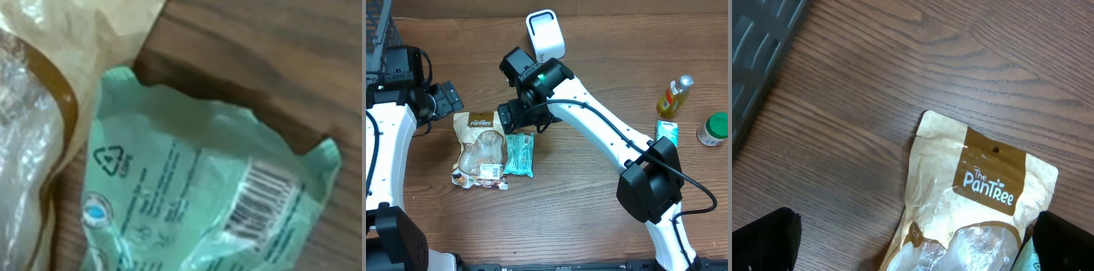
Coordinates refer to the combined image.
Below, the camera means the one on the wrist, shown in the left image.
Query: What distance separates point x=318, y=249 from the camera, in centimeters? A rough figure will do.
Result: I'd estimate 20 cm.
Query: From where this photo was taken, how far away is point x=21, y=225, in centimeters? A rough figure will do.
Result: It's about 20 cm away.
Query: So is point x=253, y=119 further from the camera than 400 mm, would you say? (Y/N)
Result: N
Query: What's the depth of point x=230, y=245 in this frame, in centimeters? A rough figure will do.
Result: About 19 cm from the camera.
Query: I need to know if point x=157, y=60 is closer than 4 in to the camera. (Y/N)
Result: N
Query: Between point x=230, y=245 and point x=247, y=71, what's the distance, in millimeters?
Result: ~56 mm
